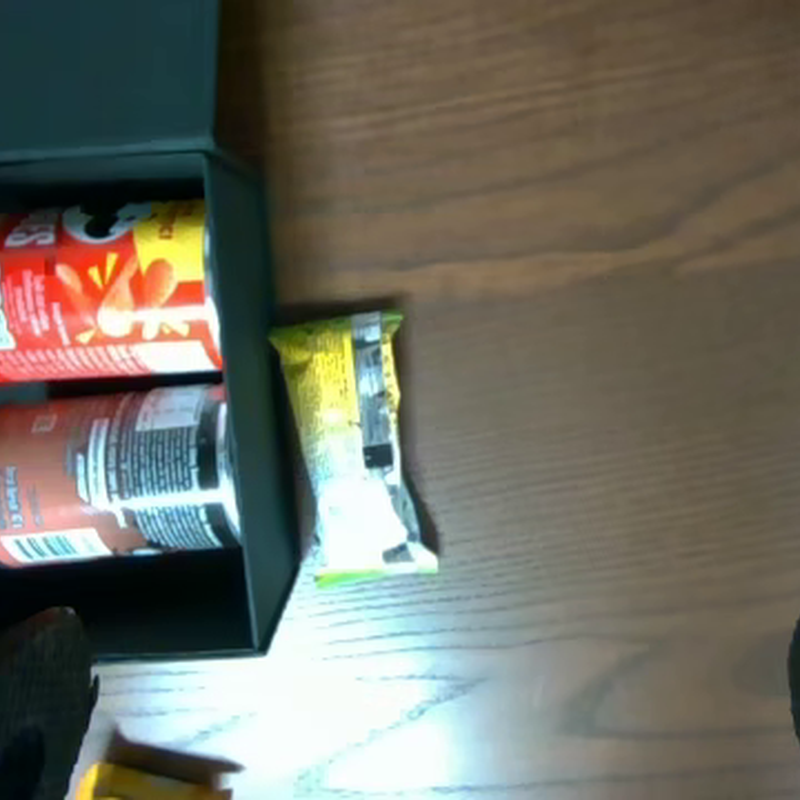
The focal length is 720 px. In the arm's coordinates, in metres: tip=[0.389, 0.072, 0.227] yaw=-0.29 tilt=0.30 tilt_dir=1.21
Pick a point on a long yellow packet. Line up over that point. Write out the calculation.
Long yellow packet: pixel (334, 352)
Going straight down, the gripper lands at: (421, 403)
Gap right in the picture ≈ -0.037 m
Gap up in the picture ≈ 0.025 m
Picture right, in the arm's axes = (cos(yaw), sin(yaw)) = (cos(-0.29), sin(-0.29)) = (0.958, -0.286)
Picture up, in the arm's axes = (-sin(yaw), cos(yaw)) = (0.286, 0.958)
Move = gap right × picture right + gap up × picture up = -0.037 × (0.958, -0.286) + 0.025 × (0.286, 0.958) = (-0.028, 0.035) m
New position = tip + move = (0.389, 0.072) + (-0.028, 0.035) = (0.361, 0.107) m
Distance to move = √((-0.028)² + 0.035²) = 0.045 m
Lined up already (within 0.02 m)? 0.045 ≥ 0.02, so no
